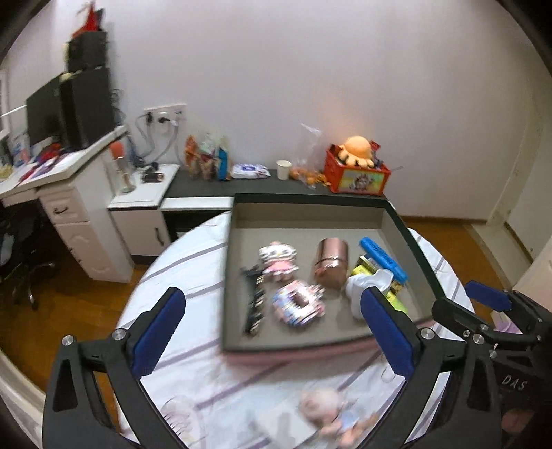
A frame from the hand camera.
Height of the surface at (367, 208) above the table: 45 millimeters
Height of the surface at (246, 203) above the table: 43 millimeters
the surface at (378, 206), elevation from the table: 51 millimeters
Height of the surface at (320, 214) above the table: 29 millimeters
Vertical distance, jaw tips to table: 131 millimeters
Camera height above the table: 243 millimeters
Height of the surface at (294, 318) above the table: 25 millimeters
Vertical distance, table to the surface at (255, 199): 51 millimeters
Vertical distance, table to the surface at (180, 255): 0 millimeters
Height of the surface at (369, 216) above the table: 30 millimeters
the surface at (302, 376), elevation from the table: 0 millimeters
